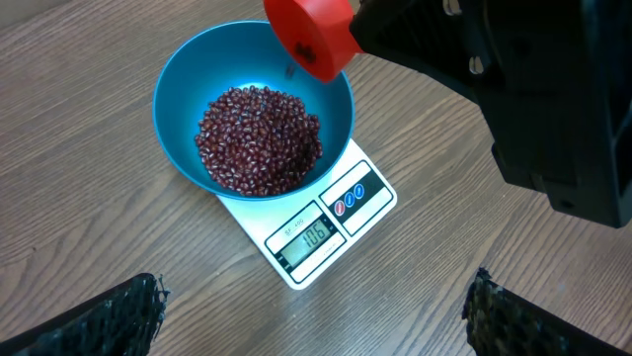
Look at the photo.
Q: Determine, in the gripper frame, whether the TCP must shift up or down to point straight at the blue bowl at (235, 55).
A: up
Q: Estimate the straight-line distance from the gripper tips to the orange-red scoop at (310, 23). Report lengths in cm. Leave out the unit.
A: 13.9
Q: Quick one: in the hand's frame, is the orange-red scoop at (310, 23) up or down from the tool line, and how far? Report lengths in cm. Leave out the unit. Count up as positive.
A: 7.2
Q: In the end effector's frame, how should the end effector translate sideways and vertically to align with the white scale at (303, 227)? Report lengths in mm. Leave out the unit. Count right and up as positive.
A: [-14, -116]
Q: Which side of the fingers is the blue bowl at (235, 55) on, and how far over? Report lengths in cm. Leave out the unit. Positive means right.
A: -8.1
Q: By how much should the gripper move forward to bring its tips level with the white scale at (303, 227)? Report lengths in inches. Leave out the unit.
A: 7.9
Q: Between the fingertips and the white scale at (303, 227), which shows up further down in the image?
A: the fingertips
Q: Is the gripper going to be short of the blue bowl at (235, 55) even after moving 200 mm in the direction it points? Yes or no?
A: yes
